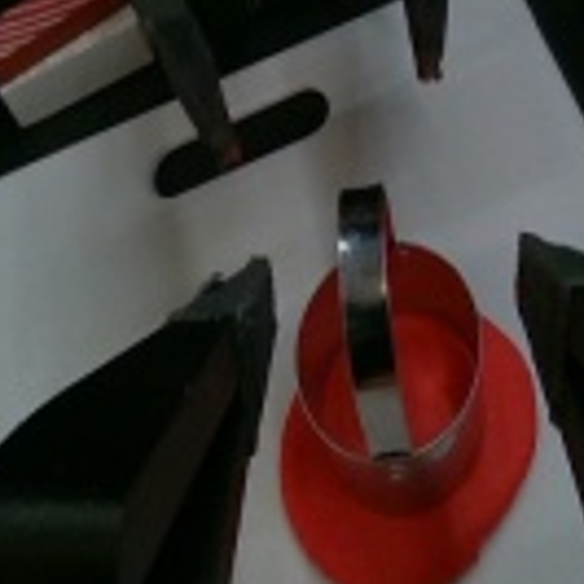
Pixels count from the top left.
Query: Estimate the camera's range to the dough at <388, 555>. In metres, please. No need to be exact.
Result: 0.23
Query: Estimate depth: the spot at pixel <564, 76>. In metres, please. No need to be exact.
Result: 0.29
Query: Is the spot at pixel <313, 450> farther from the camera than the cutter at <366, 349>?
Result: Yes
